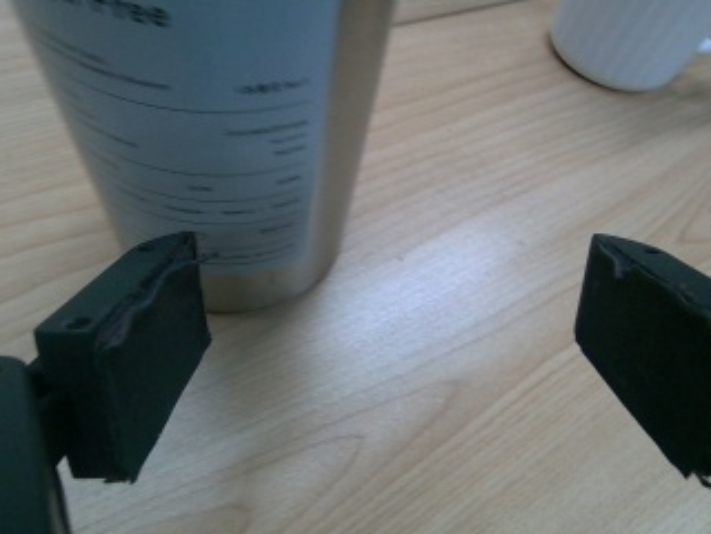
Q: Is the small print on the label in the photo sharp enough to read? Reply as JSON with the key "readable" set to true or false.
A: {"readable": false}
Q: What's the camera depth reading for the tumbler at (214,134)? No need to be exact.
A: 4 in, roughly.
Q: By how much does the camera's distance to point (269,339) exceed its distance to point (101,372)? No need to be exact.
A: Around 4 in, I think.
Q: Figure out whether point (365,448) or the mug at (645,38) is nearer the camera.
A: Point (365,448), it seems.
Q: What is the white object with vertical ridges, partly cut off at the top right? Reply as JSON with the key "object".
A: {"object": "mug"}
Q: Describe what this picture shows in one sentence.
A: Two dark gripper fingers reach over a pale wood-grain surface, with a metallic cylindrical container bearing a printed label at the upper left and a white ridged mug at the upper right.
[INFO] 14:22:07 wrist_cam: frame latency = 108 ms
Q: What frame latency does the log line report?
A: 108 ms
